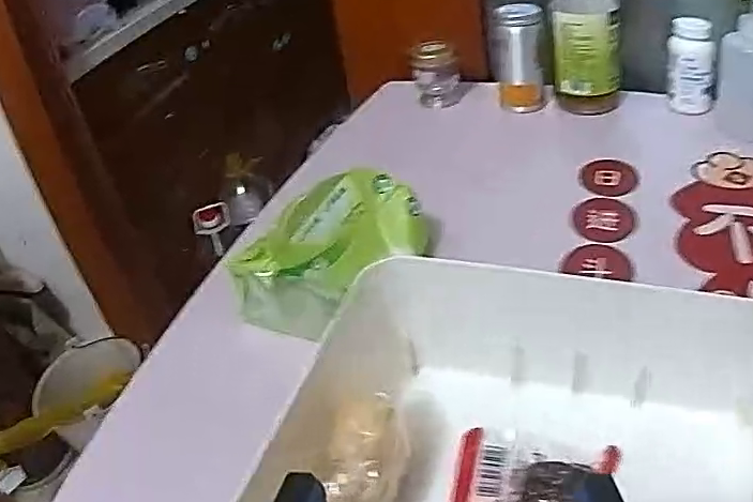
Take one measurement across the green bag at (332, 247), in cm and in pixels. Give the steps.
True size ≈ 15.4 cm
Opposite edges: (246, 319), (407, 187)
Size in pixels = √((407 − 246)² + (319 − 187)²) = 208 px
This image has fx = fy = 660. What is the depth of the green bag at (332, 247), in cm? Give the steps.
Depth = focal length × true size / size in pixels = 660 × 15.4 / 208 = 48.9 cm
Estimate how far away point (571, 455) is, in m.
0.36
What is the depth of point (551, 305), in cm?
35.9
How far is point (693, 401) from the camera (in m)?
0.37
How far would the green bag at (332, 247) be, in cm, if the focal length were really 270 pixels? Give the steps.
Depth = focal length × true size / size in pixels = 270 × 15.4 / 208 = 20.0 cm
